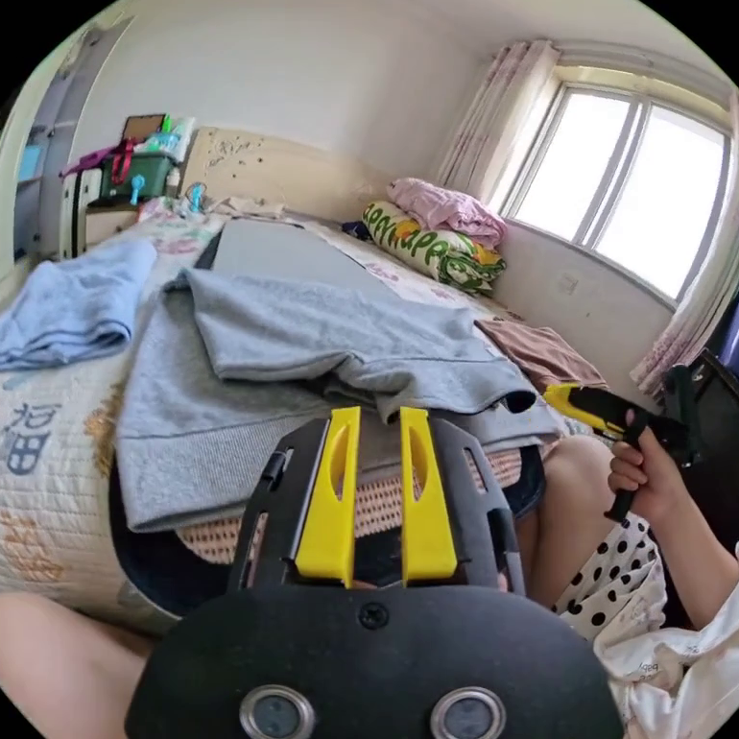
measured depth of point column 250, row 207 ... 1.670 meters
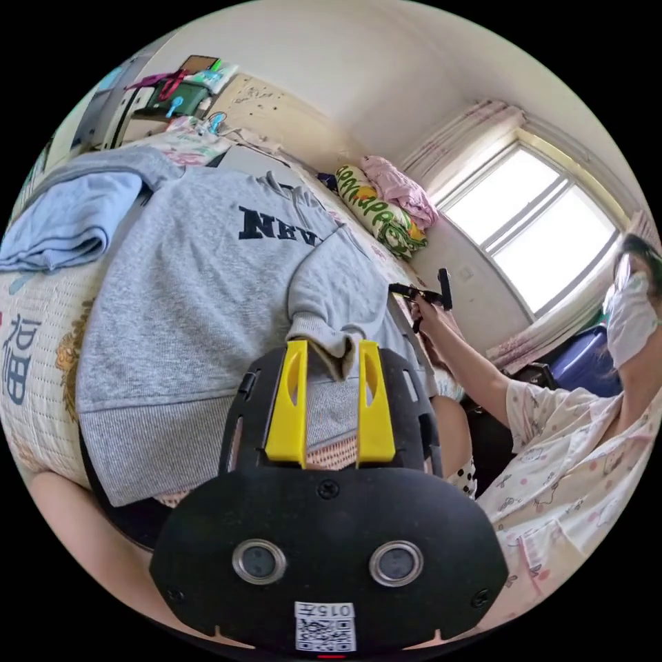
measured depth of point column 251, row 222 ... 0.329 meters
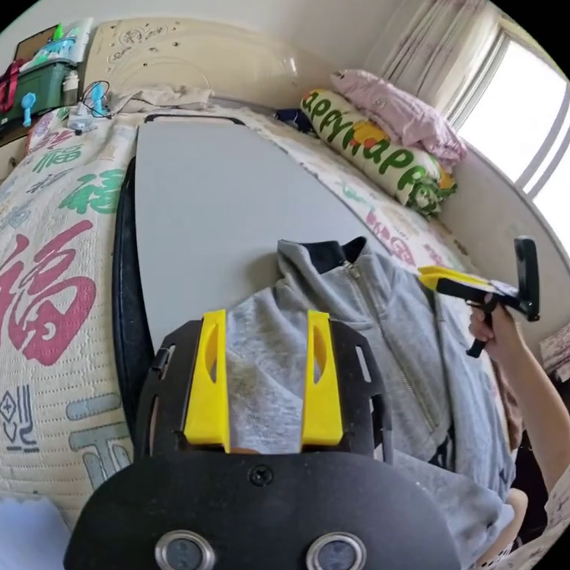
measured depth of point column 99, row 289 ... 0.190 meters
